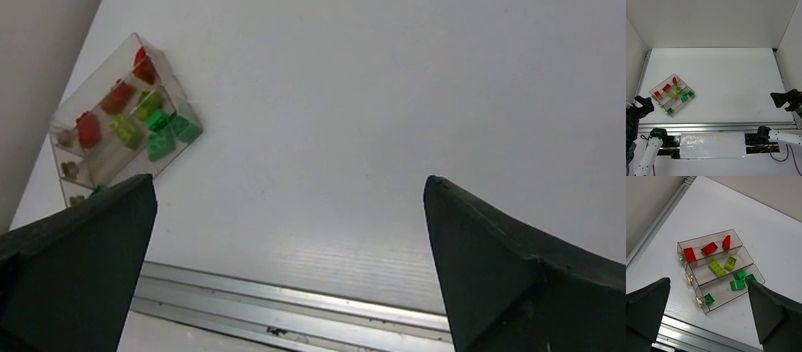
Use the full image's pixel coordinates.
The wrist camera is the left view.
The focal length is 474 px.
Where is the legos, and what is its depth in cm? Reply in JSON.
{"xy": [124, 130], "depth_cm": 80.1}
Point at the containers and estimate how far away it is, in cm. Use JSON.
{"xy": [90, 80], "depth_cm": 84.4}
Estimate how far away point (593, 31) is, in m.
0.49
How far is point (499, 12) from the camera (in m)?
0.55
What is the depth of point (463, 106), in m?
0.53
